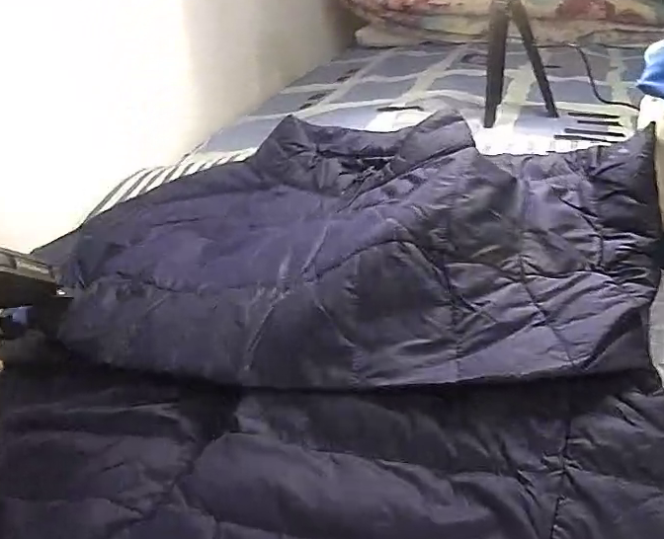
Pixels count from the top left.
the navy puffer jacket at <338, 430> camera depth = 311 mm.
proximity winner point <560, 69> vs point <83, 336> = Point <83, 336>.
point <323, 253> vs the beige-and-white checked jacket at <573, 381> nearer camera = No beige-and-white checked jacket in this image.
